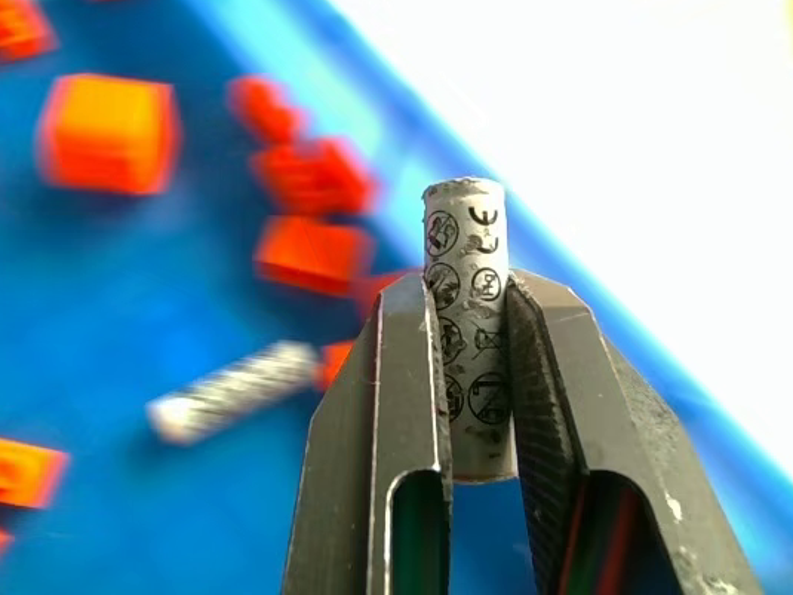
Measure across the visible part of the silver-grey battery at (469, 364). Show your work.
Real span ≈ 4.7 cm
Edge pixels: (464, 178), (473, 482)
Span in pixels = √((473 − 464)² + (482 − 178)²) = 304 px
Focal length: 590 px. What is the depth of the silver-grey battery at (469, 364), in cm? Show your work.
Depth = focal length × real span / span in pixels = 590 × 4.7 / 304 = 9.1 cm
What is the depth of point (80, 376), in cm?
17.4
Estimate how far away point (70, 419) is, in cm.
16.8
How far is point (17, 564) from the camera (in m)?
0.149
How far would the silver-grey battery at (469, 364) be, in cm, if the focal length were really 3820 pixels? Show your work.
Depth = focal length × real span / span in pixels = 3820 × 4.7 / 304 = 59.1 cm
